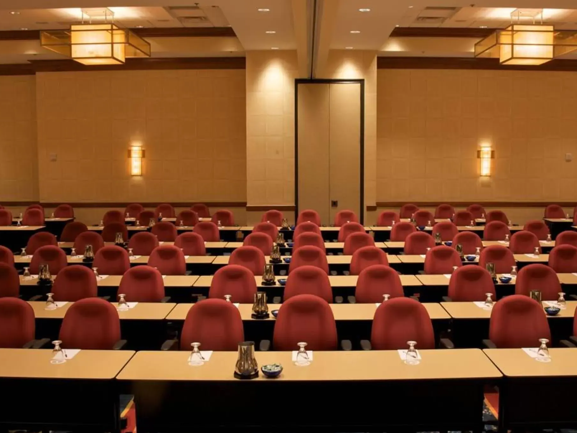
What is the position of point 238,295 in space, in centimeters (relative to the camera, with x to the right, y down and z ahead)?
(-53, 84, 683)

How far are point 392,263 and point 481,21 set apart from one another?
254 inches

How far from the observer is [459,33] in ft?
45.8

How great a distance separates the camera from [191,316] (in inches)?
212

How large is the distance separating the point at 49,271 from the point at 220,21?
6801 mm

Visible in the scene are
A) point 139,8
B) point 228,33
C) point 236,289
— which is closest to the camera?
point 236,289

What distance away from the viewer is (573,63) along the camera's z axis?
15.6 metres

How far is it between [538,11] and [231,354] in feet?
32.5

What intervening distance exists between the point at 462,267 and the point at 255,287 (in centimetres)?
224

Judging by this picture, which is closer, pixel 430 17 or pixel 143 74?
pixel 430 17

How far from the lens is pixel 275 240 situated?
35.1 ft

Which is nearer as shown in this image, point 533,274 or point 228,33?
point 533,274

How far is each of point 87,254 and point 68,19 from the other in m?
5.59

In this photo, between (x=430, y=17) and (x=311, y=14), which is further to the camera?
(x=430, y=17)

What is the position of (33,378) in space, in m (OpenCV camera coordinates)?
(-1.71, 1.09, 4.37)

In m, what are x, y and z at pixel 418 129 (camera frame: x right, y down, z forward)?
(3.21, -2.14, 15.73)

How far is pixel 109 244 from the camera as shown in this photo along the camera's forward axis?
1070 centimetres

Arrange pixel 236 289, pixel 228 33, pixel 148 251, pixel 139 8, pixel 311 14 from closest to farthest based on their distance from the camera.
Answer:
pixel 236 289, pixel 311 14, pixel 148 251, pixel 139 8, pixel 228 33

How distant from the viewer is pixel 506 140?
15787mm

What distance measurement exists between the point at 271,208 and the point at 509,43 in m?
6.37

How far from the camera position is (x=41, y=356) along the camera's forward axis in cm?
483

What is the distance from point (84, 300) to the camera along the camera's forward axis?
558 centimetres

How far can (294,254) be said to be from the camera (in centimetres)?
813
